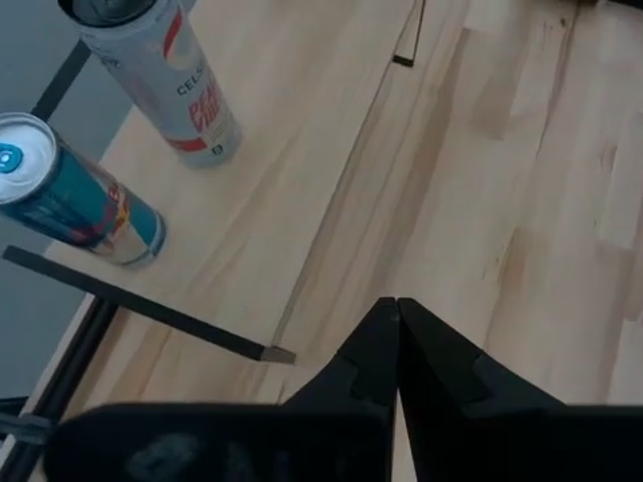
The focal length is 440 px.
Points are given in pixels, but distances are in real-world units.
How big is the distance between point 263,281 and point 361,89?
0.628 feet

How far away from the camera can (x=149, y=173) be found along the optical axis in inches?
14.70

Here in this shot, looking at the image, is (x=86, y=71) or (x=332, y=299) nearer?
(x=332, y=299)

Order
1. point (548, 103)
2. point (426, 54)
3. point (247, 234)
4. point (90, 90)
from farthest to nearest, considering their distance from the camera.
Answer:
point (90, 90) → point (426, 54) → point (548, 103) → point (247, 234)

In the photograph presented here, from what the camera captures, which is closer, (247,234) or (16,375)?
(247,234)

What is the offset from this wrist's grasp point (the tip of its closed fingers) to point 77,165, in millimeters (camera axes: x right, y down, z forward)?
(-152, -61, 139)

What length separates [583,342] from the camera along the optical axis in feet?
1.46

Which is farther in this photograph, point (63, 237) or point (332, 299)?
point (332, 299)

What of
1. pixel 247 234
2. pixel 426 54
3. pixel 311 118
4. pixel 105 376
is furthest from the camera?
pixel 426 54

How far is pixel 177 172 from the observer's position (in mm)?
373

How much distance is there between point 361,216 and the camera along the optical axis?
506mm

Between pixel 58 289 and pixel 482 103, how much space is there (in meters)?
1.36

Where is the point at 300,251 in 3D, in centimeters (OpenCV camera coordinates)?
(-1.6, 0.8, 34.5)

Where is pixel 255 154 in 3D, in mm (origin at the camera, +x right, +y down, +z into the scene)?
(-55, -73, 373)

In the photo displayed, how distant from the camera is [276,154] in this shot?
1.221 feet

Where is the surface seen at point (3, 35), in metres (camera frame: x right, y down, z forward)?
(-1.170, -0.760, 1.709)

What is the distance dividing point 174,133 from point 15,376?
136.7 cm

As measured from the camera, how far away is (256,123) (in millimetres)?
382

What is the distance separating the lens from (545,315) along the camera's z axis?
455 millimetres

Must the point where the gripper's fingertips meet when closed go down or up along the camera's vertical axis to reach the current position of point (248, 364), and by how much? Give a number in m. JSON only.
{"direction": "down", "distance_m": 0.111}

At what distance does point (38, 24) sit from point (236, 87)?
177.6cm

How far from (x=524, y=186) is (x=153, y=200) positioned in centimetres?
40.5

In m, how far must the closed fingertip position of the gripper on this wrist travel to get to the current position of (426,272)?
0.39

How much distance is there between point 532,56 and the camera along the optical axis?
1.820 feet

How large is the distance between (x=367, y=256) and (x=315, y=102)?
185 millimetres

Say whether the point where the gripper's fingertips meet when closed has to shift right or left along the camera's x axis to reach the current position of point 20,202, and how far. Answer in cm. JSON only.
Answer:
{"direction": "left", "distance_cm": 16.9}

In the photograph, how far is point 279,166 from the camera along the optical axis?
0.37m
